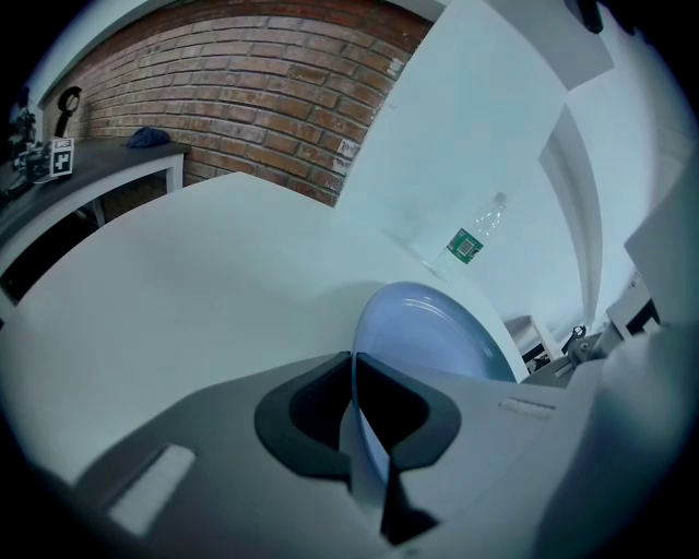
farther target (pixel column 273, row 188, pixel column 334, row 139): Pixel column 334, row 139.
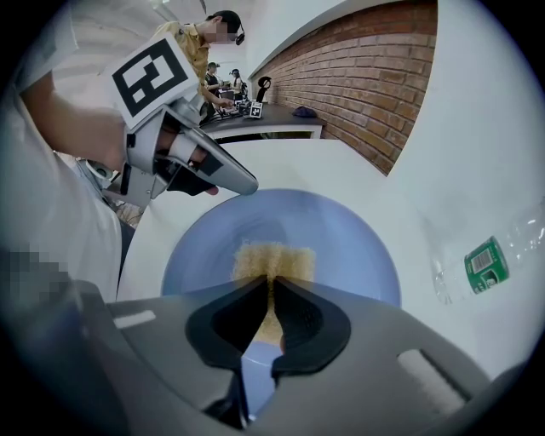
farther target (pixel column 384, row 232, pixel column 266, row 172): Pixel column 266, row 172.
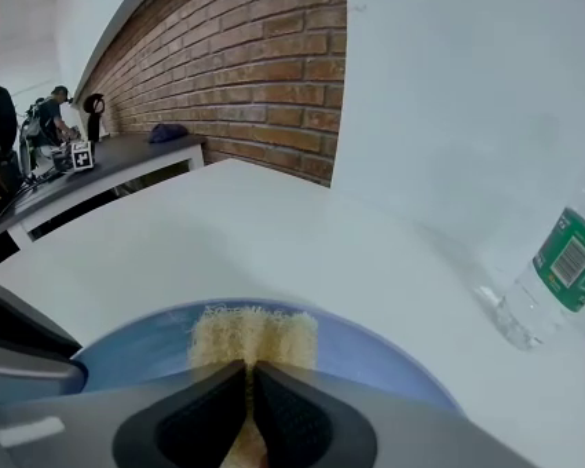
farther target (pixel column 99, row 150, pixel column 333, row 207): Pixel column 99, row 150.
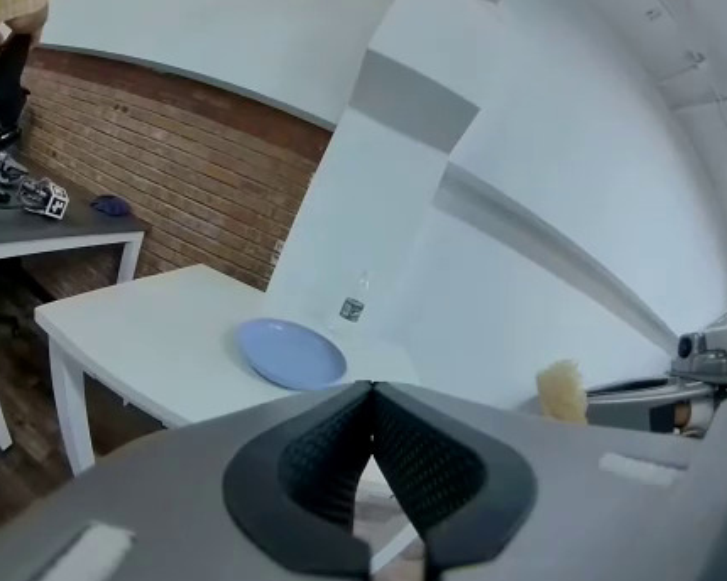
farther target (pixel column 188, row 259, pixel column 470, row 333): Pixel column 470, row 333.
